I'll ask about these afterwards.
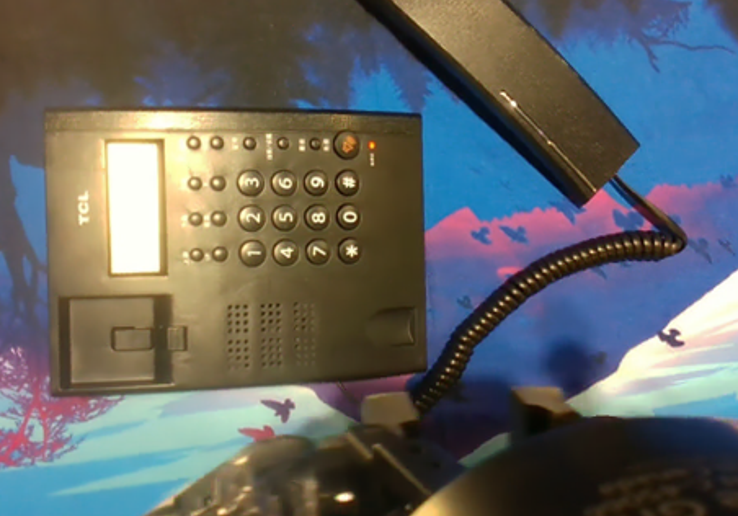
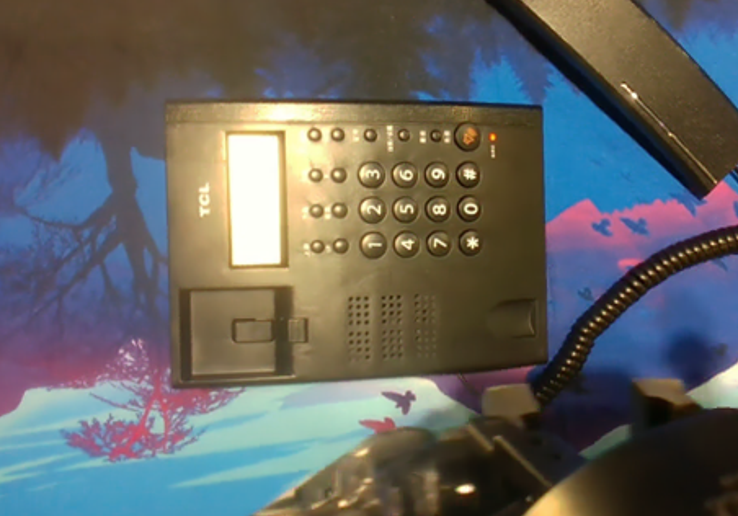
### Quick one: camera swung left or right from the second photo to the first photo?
right

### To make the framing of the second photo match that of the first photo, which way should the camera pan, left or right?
right

